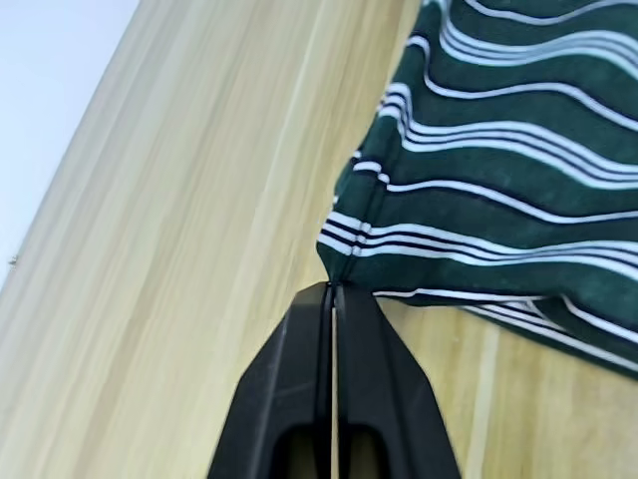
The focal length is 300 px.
**Question:** Quick one: depth of the spot at pixel (284,128)? Measure in centimetres. Roughly is fine.
**Answer:** About 24 cm.

**Question:** how far away is the spot at pixel (316,224) from the camera in this shot
Measure in centimetres. Roughly is fine.
**Answer:** About 19 cm.

**Question:** what is distance between the spot at pixel (225,349) and the spot at pixel (284,128)
Measure in centimetres. Roughly is fine.
**Answer:** About 17 cm.

**Question:** What distance separates the spot at pixel (541,32) from the spot at pixel (127,317)? Measure in centimetres. Roughly is fine.
**Answer:** About 35 cm.

**Question:** Compute the depth of the spot at pixel (314,317) in camera coordinates. Measure in centimetres. Roughly is fine.
**Answer:** About 7 cm.

**Question:** How far away from the viewer does the spot at pixel (541,32) sit? Measure in centimetres. Roughly is fine.
**Answer:** About 14 cm.

